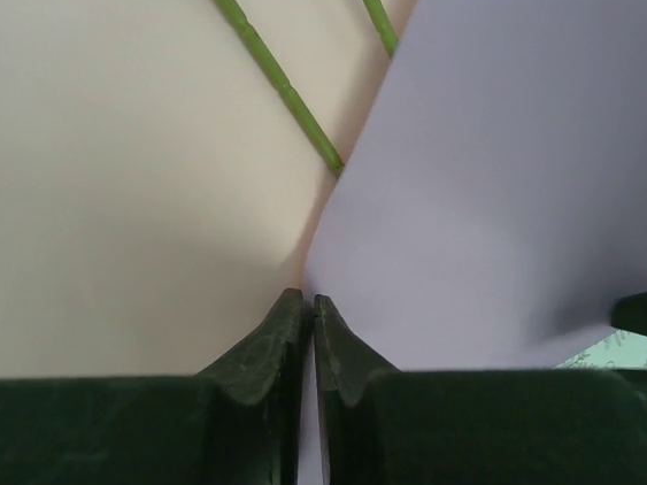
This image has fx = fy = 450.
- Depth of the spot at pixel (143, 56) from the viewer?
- Its depth is about 12.9 cm.
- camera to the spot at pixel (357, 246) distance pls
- It's roughly 16.3 cm from the lens.
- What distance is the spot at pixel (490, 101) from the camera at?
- Close to 17.1 cm.
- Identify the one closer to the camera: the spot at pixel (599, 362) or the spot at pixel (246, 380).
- The spot at pixel (246, 380) is nearer.
